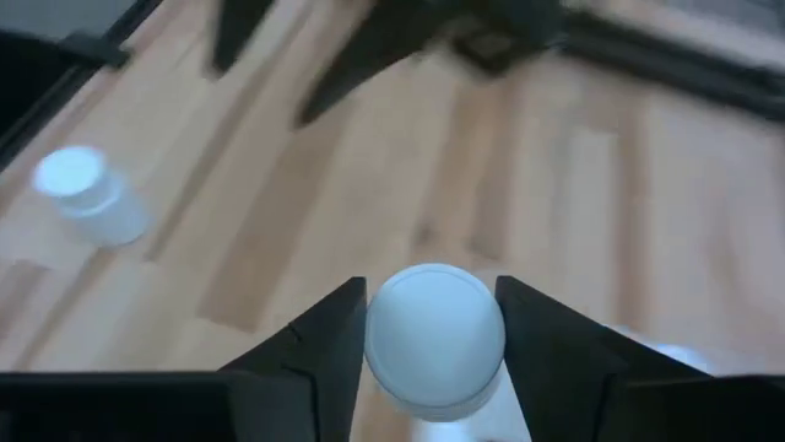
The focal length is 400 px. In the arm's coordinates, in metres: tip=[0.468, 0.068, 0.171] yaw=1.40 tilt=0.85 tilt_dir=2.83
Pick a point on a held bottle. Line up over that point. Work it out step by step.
Held bottle: pixel (433, 334)
Where the gripper would land: (431, 291)
Gap right in the image ~ -0.003 m
Gap up in the image ~ -0.014 m
Image right, in the arm's axes = (cos(yaw), sin(yaw)) = (cos(1.40), sin(1.40)) = (0.170, 0.985)
Image up, in the arm's axes = (-sin(yaw), cos(yaw)) = (-0.985, 0.170)
Move = gap right * image right + gap up * image up = -0.003 * (0.170, 0.985) + (-0.014) * (-0.985, 0.170) = (0.013, -0.005) m
Target = tip + move = (0.468, 0.068) + (0.013, -0.005) = (0.481, 0.063) m
Length of the move = sqrt(0.013**2 + (-0.005)**2) = 0.014 m
Already lined up (within 0.02 m)? 0.014 < 0.02, so yes
